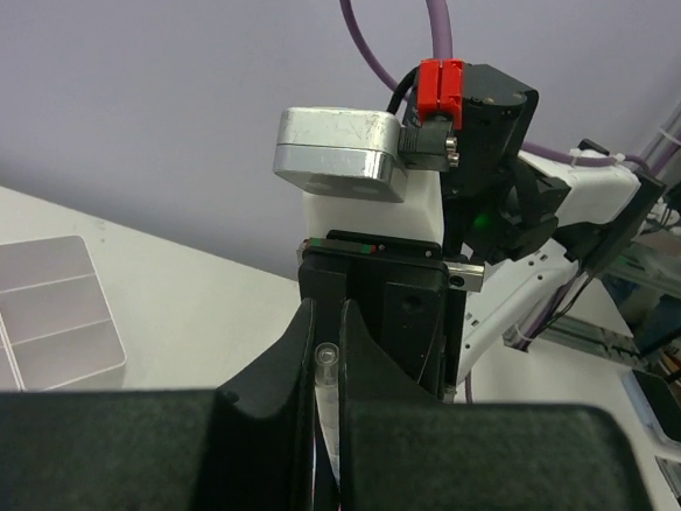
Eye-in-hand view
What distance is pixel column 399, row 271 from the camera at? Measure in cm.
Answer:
17.6 cm
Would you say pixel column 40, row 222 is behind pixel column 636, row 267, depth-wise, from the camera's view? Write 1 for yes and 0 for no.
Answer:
0
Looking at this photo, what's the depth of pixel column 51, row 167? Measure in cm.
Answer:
76.3 cm
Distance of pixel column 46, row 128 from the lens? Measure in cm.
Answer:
72.9 cm
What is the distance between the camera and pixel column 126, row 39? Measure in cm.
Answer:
64.3 cm
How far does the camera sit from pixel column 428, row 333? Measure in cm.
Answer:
17.4 cm
